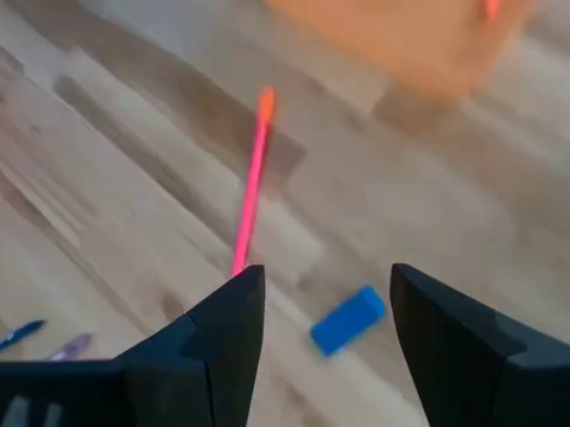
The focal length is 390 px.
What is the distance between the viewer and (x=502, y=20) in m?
0.235

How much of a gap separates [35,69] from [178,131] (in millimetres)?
167

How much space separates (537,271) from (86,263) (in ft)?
1.059

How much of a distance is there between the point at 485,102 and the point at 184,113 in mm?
212

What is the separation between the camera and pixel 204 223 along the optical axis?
28.5 cm

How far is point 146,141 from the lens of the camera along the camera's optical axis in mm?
308

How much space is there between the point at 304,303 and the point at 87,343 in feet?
0.597

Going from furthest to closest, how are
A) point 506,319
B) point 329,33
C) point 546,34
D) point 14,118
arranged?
point 14,118 → point 329,33 → point 546,34 → point 506,319

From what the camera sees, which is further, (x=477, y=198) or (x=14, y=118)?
(x=14, y=118)

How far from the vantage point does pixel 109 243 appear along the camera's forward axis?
0.310 metres

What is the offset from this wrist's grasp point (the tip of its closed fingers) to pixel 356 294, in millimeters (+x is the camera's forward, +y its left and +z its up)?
(137, -33, -33)

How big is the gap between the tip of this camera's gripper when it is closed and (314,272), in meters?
0.150

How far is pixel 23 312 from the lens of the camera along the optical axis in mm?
330

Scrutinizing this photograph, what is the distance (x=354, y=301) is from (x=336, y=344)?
0.030 m

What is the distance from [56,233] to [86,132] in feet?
0.291

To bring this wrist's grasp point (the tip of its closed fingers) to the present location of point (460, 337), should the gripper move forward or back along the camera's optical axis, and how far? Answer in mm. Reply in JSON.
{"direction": "back", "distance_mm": 41}

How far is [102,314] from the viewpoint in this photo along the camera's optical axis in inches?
12.03

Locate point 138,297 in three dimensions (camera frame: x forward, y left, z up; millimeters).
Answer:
(297, 112, -64)

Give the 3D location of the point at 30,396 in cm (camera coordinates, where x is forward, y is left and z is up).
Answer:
(3.7, 2.4, -1.7)

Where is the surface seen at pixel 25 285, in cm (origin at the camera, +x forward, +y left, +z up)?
(33.2, 22.2, -6.1)

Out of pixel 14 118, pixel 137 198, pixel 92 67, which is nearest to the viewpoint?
pixel 137 198

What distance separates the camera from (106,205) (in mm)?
314

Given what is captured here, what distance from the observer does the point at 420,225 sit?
0.239 meters

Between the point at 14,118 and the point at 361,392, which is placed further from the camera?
the point at 14,118

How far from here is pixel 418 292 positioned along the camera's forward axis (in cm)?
8.5

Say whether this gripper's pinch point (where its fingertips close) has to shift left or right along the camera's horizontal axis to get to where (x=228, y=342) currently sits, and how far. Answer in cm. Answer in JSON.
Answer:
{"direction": "left", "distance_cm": 2.4}

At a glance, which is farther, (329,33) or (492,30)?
(329,33)
